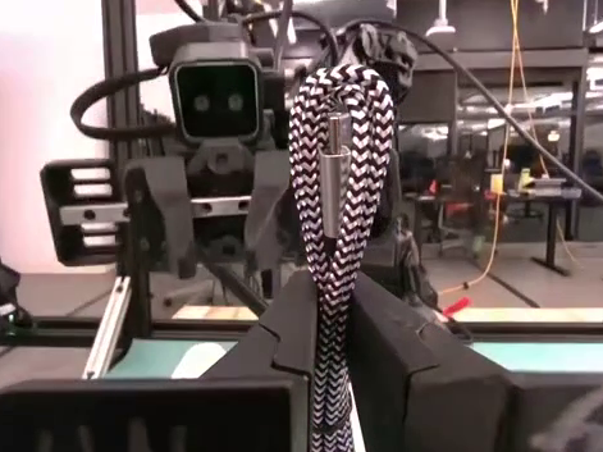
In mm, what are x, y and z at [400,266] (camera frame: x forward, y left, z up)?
(554, -130, -54)

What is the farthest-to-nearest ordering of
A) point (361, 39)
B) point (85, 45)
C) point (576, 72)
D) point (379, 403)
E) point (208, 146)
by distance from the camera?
1. point (576, 72)
2. point (85, 45)
3. point (361, 39)
4. point (208, 146)
5. point (379, 403)

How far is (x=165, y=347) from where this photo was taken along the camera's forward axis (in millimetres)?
574

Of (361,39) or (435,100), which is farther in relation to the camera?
(435,100)

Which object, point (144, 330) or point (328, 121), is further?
point (144, 330)

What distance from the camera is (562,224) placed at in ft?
14.093

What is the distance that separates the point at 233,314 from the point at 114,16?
1.517ft

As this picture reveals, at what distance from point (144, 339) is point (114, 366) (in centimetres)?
6.9

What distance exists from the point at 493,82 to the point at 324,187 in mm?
4464

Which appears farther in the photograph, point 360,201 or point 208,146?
point 208,146

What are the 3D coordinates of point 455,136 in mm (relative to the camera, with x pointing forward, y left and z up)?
(4059, -1497, 876)

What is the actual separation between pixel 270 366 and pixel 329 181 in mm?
40

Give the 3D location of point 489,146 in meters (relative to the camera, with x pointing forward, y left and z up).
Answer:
(4.052, -1.832, 0.775)

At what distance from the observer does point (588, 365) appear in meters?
0.491

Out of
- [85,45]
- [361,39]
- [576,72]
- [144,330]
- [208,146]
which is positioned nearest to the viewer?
[208,146]

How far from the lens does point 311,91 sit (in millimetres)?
83

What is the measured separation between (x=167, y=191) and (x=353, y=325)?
131 mm

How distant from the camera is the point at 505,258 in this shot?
4087 millimetres

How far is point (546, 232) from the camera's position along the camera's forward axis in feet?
13.466

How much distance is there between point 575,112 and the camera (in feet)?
13.156

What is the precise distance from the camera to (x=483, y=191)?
391.9cm

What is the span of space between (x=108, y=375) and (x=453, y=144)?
407.6 cm

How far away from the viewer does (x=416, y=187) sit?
4.063 metres
